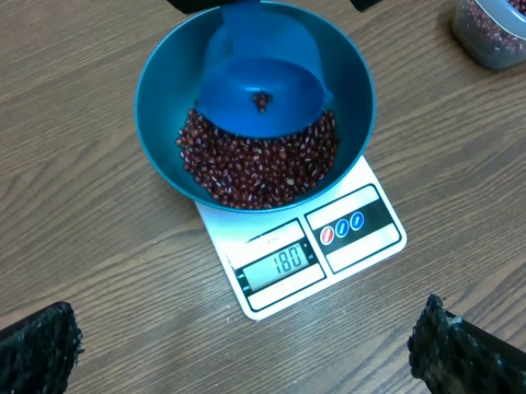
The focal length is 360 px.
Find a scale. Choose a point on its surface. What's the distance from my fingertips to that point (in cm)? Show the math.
Where the fingertips would meet: pixel (249, 323), depth: about 9.5 cm
Scale: pixel (290, 251), depth: about 29.9 cm
Ahead = object depth - fingertip depth = 29.9 - 9.5 = 20.4 cm
Right of the fingertips: about 3.3 cm
Down from the fingertips: about 1.1 cm
Total distance = sqrt(ahead^2 + right^2 + down^2) = sqrt(20.4^2 + 3.3^2 + 1.1^2) = 20.7 cm
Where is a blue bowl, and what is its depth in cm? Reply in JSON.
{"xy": [171, 74], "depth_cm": 28.2}
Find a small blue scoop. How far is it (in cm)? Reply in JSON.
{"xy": [274, 53], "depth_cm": 21.9}
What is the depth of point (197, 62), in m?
0.298
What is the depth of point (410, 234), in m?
0.317
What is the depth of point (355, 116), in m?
0.264
